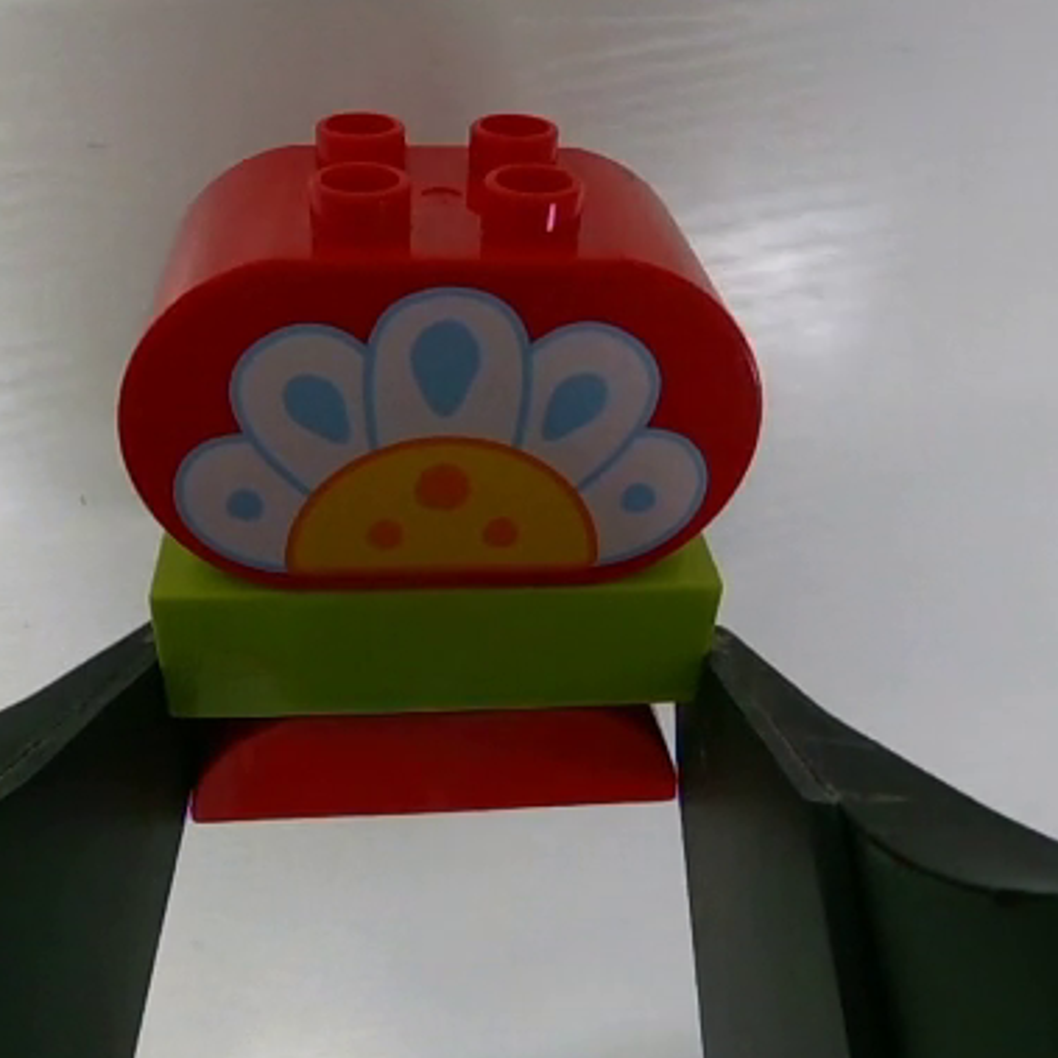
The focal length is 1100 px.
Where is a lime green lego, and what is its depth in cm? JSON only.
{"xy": [247, 649], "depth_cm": 12.2}
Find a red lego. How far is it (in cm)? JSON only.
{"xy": [431, 364], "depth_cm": 10.2}
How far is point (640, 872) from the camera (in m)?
0.26
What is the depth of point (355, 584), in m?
0.12
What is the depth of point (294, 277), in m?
0.10
